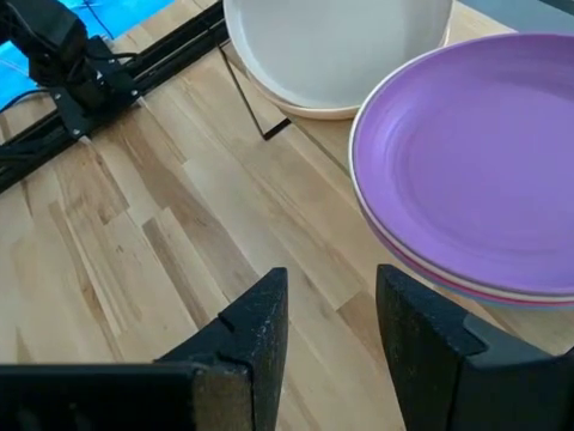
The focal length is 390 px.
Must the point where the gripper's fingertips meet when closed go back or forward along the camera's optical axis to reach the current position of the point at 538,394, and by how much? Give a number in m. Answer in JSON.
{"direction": "back", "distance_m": 0.065}

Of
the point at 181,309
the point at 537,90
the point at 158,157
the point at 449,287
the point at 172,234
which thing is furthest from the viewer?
the point at 158,157

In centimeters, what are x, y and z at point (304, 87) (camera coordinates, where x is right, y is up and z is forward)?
(1.6, 11.9, 36.1)

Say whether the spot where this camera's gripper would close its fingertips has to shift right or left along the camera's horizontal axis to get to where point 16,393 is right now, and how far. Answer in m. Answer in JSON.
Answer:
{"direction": "left", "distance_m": 0.038}

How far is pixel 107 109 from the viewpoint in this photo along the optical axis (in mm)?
614

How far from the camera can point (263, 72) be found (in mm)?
378

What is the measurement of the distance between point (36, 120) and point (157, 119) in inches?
9.58

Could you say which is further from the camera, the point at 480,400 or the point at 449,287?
the point at 449,287

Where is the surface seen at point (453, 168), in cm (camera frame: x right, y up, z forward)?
(11.0, 3.1, 25.1)

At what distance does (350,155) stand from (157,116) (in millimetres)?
453

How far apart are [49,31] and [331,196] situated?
1.375 ft

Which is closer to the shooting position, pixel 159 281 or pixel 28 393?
pixel 28 393

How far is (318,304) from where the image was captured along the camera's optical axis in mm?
415

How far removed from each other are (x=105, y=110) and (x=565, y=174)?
0.610m

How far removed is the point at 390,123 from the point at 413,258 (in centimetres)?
10.5

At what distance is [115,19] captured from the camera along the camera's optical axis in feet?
2.533

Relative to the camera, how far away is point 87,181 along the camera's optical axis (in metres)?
0.582

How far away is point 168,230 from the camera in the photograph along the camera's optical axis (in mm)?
507

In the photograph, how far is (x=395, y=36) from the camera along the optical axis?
36.4cm

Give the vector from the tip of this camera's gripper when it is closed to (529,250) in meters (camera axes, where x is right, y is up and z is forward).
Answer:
(0.117, 0.000, 0.095)

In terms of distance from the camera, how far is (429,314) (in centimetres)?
7.4

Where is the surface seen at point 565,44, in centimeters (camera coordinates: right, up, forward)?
(19.4, 11.9, 26.3)

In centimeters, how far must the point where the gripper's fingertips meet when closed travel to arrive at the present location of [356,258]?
32.8

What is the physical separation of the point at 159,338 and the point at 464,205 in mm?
358

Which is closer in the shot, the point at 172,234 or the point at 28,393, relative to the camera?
the point at 28,393

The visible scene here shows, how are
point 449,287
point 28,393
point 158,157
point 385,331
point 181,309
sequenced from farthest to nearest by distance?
point 158,157, point 181,309, point 449,287, point 385,331, point 28,393

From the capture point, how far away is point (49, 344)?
1.547 feet
